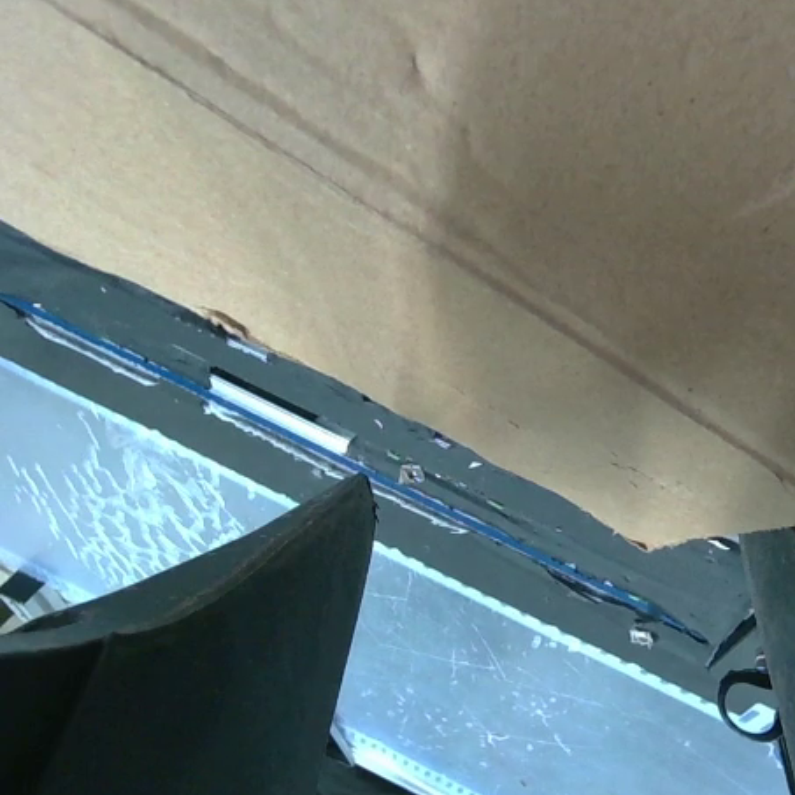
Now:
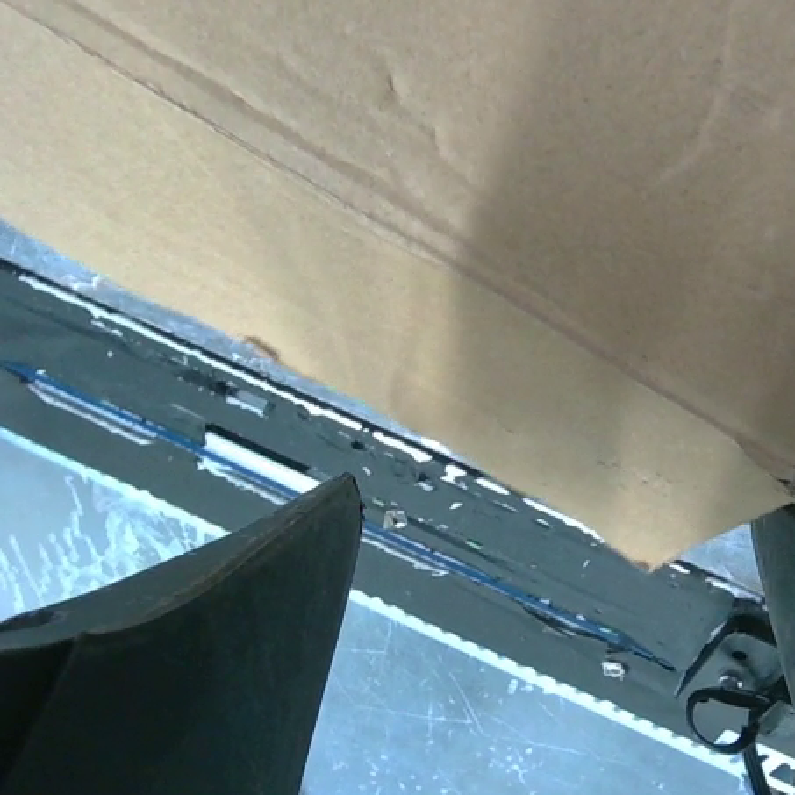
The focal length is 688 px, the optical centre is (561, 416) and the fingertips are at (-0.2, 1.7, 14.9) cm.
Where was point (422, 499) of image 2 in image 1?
[438, 456]
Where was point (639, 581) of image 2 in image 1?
[672, 555]
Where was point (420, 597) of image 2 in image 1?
[439, 552]
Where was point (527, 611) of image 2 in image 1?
[551, 575]
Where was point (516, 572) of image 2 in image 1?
[541, 535]
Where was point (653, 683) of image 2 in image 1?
[683, 653]
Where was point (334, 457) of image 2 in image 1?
[343, 407]
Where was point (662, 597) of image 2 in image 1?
[697, 571]
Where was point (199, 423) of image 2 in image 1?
[202, 366]
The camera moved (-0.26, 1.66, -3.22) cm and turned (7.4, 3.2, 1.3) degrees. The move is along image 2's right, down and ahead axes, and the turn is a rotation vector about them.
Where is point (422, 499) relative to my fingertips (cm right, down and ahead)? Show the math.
Match in image 1: (438, 456)
Lens distortion: small
Without the rotation = (438, 456) rotated by (-7.4, -3.2, -1.3) degrees = (397, 551)
Shift in y = 551 - 499 = 52 px
Pixels from centre = 551 - 416 = 135 px
Depth = (focal length · move down - pixels from centre · move ahead) / shift = (688 · 1.66 - 135 · (-3.22)) / 52 = (1142.08 - (-434.7)) / 52 = 1576.78 / 52 = 30.3 cm
Right of the camera = (x - centre x) · depth / focal length = (422 - 561) · 30.3 / 688 = -6.1 cm
Down from the camera = (y - centre y) · depth / focal length = (499 - 416) · 30.3 / 688 = 3.7 cm
From the fingertips = (right, down, depth) - fingertips = (-6.1, 3.7, 30.3) - (-0.2, 1.7, 14.9) = (-5.9, 2.0, 15.4) cm
Would closing now pinch that exact spot? no
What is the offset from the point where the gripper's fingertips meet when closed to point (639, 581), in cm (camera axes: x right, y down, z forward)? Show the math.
Match in image 1: (672, 555)
Lens distortion: small
Without the rotation = (672, 555) rotated by (-7.4, -3.2, -1.3) degrees = (640, 647)
Shift in y = 647 - 581 = 66 px
Pixels from centre = 647 - 416 = 231 px
Depth = (focal length · move down - pixels from centre · move ahead) / shift = (688 · 1.66 - 231 · (-3.22)) / 66 = (1142.08 - (-743.82)) / 66 = 1885.9 / 66 = 28.6 cm
Right of the camera = (x - centre x) · depth / focal length = (639 - 561) · 28.6 / 688 = 3.2 cm
Down from the camera = (y - centre y) · depth / focal length = (581 - 416) · 28.6 / 688 = 6.9 cm
From the fingertips = (right, down, depth) - fingertips = (3.2, 6.9, 28.6) - (-0.2, 1.7, 14.9) = (3.4, 5.2, 13.7) cm
Would closing now pinch that exact spot? no
